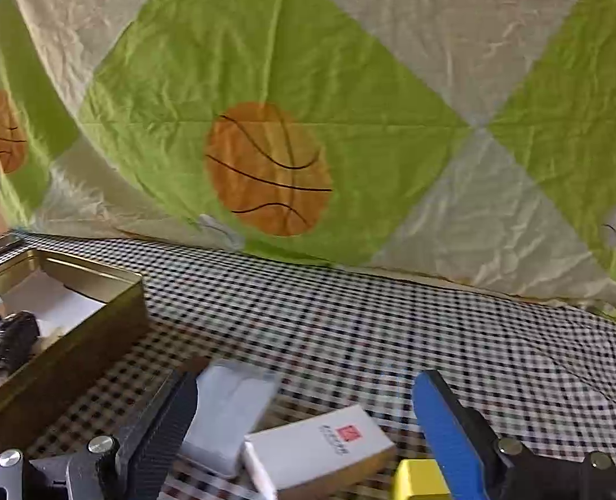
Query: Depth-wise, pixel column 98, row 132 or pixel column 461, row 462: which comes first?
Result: pixel column 461, row 462
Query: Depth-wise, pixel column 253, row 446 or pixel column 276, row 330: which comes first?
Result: pixel column 253, row 446
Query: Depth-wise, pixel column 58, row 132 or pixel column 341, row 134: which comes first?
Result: pixel column 341, row 134
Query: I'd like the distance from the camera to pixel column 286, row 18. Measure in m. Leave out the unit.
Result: 0.330
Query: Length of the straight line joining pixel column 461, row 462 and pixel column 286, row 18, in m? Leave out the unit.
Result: 0.416
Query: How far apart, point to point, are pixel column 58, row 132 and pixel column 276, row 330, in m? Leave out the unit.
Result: 0.469
